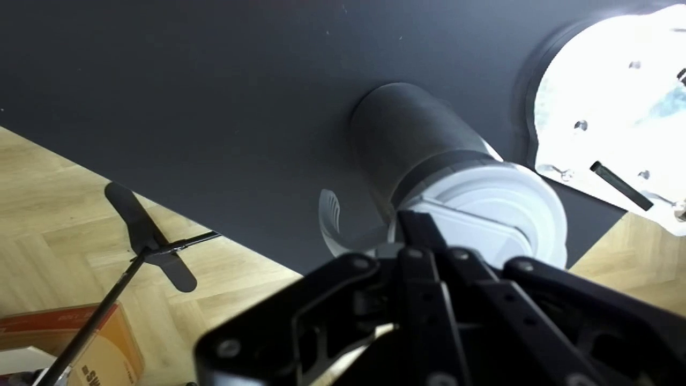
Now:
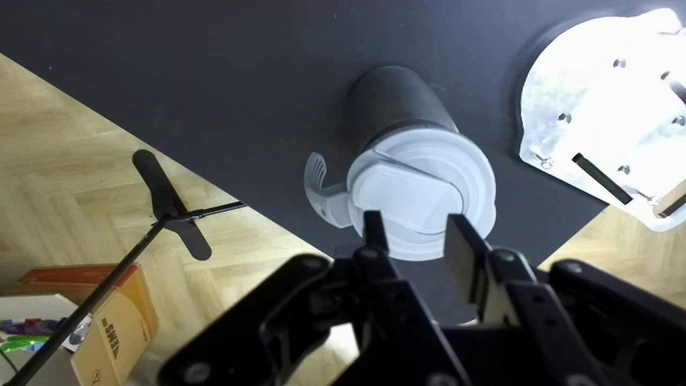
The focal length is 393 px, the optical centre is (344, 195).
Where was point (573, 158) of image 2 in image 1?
[591, 167]
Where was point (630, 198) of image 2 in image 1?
[651, 204]
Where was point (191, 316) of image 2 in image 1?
[179, 351]
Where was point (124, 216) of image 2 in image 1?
[99, 253]
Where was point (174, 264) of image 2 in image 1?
[157, 299]
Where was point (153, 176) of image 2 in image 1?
[128, 208]
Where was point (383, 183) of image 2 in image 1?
hidden
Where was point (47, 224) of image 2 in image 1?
[14, 269]
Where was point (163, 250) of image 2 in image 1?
[145, 284]
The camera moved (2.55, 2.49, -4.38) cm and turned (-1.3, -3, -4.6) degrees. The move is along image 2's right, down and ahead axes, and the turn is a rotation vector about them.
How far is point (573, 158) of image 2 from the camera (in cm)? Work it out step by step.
In image 1: (591, 167)
Lens distortion: small
Without the rotation = (591, 167) rotated by (1.3, 3, 4.6) degrees = (623, 178)
Shift in x = 623 - 573 = 50 px
Pixels from centre = 623 - 344 = 279 px
Depth = (focal length * move right - pixels from centre * move ahead) / shift = (393 * 2.55 - 279 * (-4.38)) / 50 = (1002.15 - (-1222.02)) / 50 = 2224.17 / 50 = 44.5 cm
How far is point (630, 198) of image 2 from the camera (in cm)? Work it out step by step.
In image 1: (651, 204)
Lens distortion: small
Without the rotation = (651, 204) rotated by (1.3, 3, 4.6) degrees = (684, 222)
Shift in x = 684 - 630 = 54 px
Pixels from centre = 684 - 344 = 340 px
Depth = (focal length * move right - pixels from centre * move ahead) / shift = (393 * 2.55 - 340 * (-4.38)) / 54 = (1002.15 - (-1489.2)) / 54 = 2491.35 / 54 = 46.1 cm
